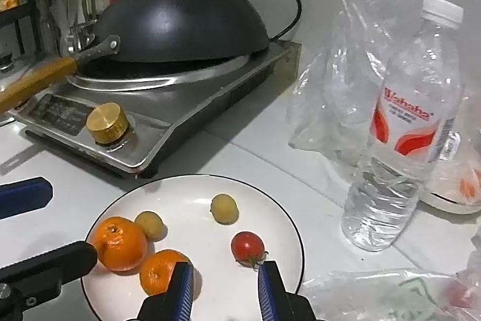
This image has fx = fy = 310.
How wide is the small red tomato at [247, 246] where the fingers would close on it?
approx. 2.5 centimeters

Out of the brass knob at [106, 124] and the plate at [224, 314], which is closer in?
the plate

